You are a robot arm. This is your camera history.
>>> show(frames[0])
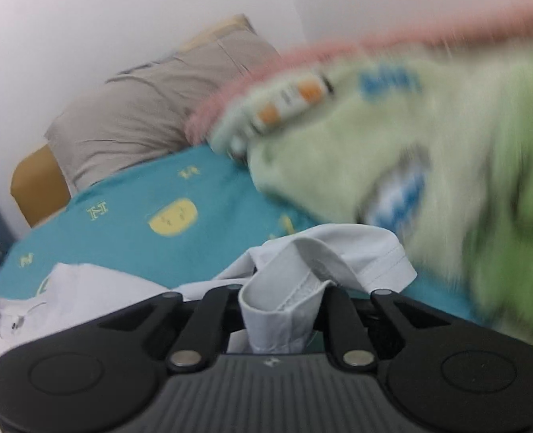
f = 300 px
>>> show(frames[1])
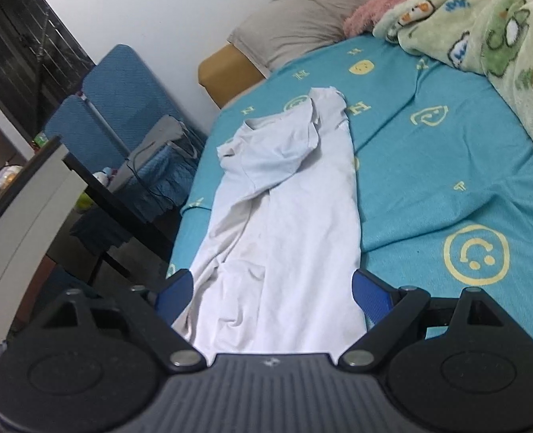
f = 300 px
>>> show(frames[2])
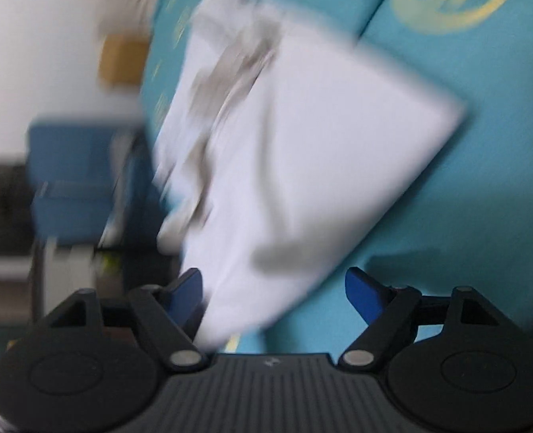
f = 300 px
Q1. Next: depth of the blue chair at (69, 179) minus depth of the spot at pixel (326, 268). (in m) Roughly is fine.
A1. ~1.06 m

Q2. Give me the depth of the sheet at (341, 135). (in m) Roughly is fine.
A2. ~0.16 m

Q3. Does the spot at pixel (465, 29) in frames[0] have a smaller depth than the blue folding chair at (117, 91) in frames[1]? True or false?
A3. true

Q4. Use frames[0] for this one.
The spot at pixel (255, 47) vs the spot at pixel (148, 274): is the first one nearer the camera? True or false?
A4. false

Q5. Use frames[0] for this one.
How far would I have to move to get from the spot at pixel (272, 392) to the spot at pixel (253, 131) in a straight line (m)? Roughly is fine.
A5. ~0.35 m

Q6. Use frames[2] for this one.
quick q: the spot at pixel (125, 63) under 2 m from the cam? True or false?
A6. true

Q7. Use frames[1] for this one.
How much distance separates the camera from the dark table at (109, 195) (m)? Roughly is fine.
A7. ~0.89 m

